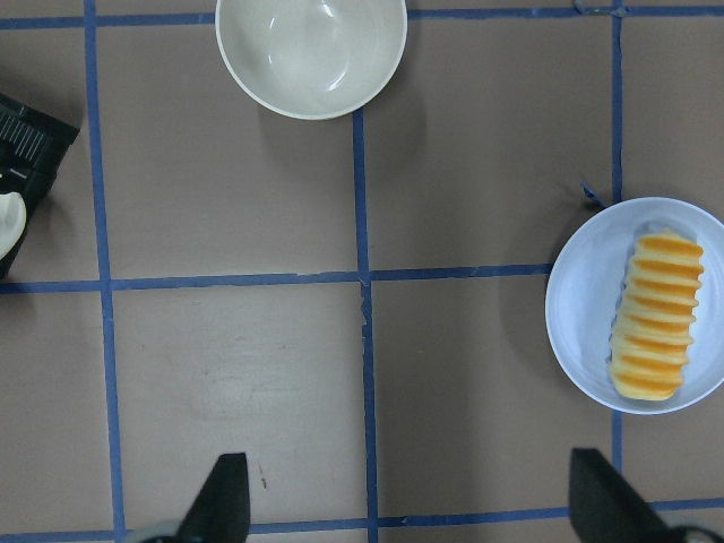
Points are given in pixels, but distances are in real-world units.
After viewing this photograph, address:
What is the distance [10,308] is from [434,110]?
0.43 metres

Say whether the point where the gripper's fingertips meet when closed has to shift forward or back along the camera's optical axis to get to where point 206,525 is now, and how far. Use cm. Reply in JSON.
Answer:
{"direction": "back", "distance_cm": 4.9}

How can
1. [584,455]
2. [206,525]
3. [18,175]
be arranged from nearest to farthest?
[206,525], [584,455], [18,175]

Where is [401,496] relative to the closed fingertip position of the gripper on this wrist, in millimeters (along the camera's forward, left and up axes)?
(344, -22, -156)

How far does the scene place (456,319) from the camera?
0.50m

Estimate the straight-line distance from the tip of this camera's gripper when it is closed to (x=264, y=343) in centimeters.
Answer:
34.8

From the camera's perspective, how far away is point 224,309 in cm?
48.8

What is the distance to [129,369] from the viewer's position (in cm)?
48.7

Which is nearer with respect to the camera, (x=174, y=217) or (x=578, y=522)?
(x=578, y=522)

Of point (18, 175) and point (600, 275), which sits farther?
point (600, 275)

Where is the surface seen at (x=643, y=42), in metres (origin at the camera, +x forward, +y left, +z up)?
(0.490, -0.260, 0.217)

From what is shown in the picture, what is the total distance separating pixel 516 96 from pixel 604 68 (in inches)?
3.45

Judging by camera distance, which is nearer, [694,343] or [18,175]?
[18,175]

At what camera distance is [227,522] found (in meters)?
0.12

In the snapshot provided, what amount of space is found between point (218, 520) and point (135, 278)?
1.342 ft

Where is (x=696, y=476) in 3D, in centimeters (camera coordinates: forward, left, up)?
(51.6, -32.8, -20.1)

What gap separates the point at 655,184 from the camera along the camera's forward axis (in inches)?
19.64

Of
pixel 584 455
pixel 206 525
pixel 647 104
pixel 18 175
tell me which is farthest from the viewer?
pixel 647 104

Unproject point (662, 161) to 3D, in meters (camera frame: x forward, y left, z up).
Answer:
(0.497, -0.282, 0.107)

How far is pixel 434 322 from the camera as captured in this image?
49.7 cm

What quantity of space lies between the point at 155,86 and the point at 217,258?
16.5 centimetres

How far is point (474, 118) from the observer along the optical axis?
48.7 centimetres

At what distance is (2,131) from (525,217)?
47.6 centimetres

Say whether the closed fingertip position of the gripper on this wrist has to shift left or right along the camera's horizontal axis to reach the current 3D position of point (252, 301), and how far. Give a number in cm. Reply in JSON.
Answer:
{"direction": "left", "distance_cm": 11.7}

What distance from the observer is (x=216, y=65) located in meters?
0.47

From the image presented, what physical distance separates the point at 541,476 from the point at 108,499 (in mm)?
414

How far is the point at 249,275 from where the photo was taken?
487 millimetres
